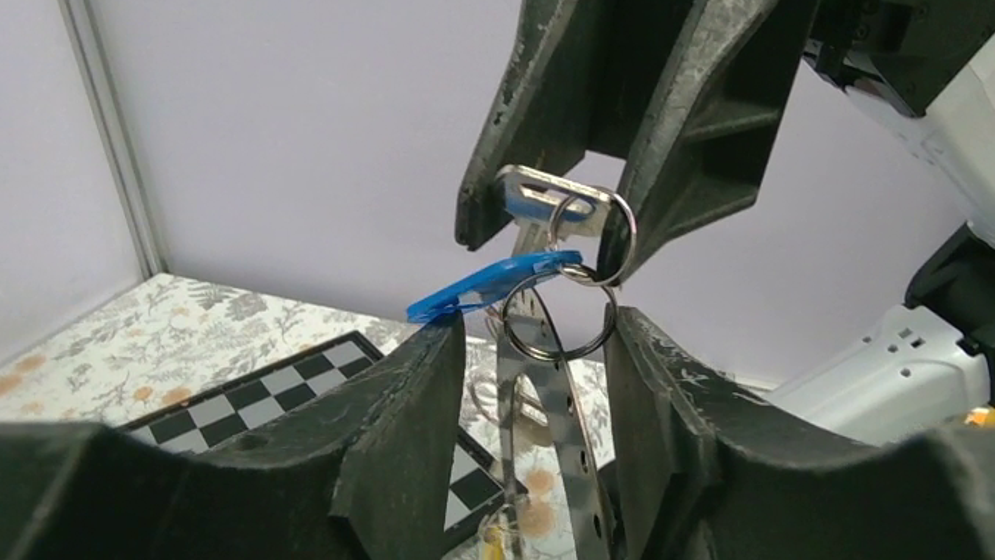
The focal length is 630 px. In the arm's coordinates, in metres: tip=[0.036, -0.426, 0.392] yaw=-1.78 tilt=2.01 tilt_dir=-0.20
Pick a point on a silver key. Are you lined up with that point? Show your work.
Silver key: at (547, 197)
Going straight down, the gripper lands at: (531, 320)
Gap right in the image ≈ 0.002 m
Gap up in the image ≈ -0.016 m (measured parallel to the ground, though from here the point appears above the landing spot)
Image right, in the arm's axes = (cos(yaw), sin(yaw)) = (cos(-1.78), sin(-1.78)) = (-0.208, -0.978)
Image up, in the arm's axes = (-sin(yaw), cos(yaw)) = (0.978, -0.208)
Move = gap right × image right + gap up × image up = 0.002 × (-0.208, -0.978) + (-0.016) × (0.978, -0.208) = (-0.016, 0.001) m
Target = tip + move = (0.036, -0.426) + (-0.016, 0.001) = (0.020, -0.425) m
Distance to move = √((-0.016)² + 0.001²) = 0.016 m
Lined up (within 0.02 m)? 0.016 < 0.02, so yes
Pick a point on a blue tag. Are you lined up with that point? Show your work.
Blue tag: at (487, 285)
Going straight down, the gripper lands at: (531, 320)
Gap right in the image ≈ -0.009 m
Gap up in the image ≈ -0.019 m (measured parallel to the ground, though from here the point appears above the landing spot)
Image right, in the arm's axes = (cos(yaw), sin(yaw)) = (cos(-1.78), sin(-1.78)) = (-0.208, -0.978)
Image up, in the arm's axes = (-sin(yaw), cos(yaw)) = (0.978, -0.208)
Move = gap right × image right + gap up × image up = -0.009 × (-0.208, -0.978) + (-0.019) × (0.978, -0.208) = (-0.017, 0.013) m
Target = tip + move = (0.036, -0.426) + (-0.017, 0.013) = (0.019, -0.413) m
Distance to move = √((-0.017)² + 0.013²) = 0.021 m
Lined up (within 0.02 m)? 0.021 ≥ 0.02, so no
